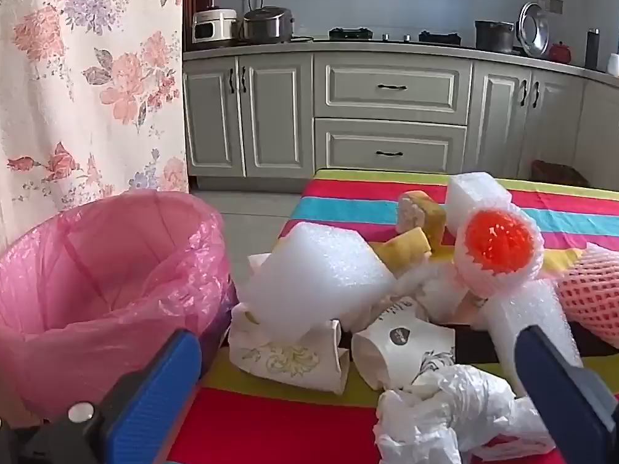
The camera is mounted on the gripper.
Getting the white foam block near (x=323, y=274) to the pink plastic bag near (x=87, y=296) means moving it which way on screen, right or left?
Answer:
left
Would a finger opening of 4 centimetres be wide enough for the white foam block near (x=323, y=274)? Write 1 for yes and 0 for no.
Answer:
0
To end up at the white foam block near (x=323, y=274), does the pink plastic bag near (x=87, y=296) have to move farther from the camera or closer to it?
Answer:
closer
